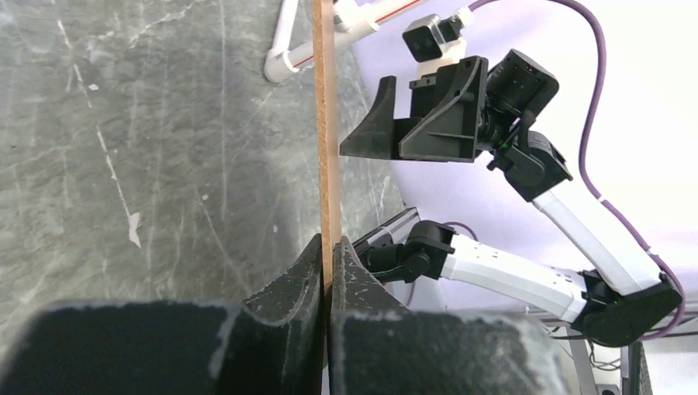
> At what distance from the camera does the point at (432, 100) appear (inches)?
Depth: 15.8 in.
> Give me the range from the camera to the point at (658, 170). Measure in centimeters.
Close to 63.5 cm.
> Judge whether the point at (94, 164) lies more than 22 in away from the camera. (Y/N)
N
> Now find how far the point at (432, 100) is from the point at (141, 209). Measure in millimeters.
~321 mm
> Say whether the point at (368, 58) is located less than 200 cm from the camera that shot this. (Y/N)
Y
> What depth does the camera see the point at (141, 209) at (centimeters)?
It's 32.9 cm away.
